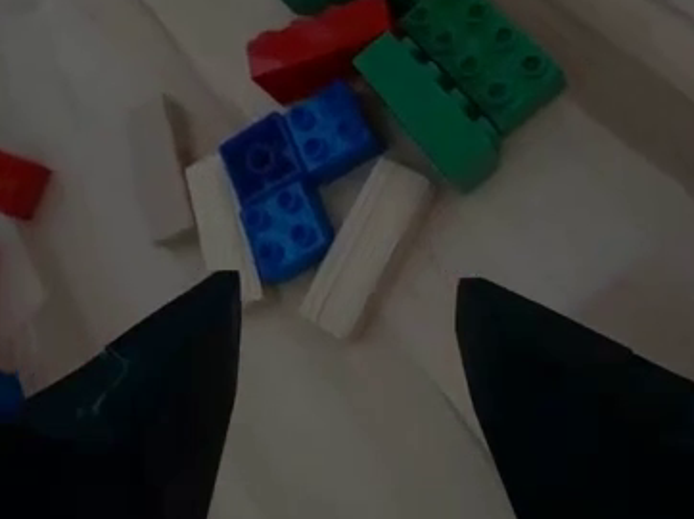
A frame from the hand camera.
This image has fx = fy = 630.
### 20 mm of clearance, enough for the small blue brick near (288,232)? Reply YES or NO.
NO

### Teleop here, how wide is the green studded brick near (441,119) so I can set the jaws? [mm] Digits only.
24

### longest dimension the green studded brick near (441,119)
[mm] Digits only.
69

### What distance is the small blue brick near (288,232) from the camera at? [mm] Digits only.
255

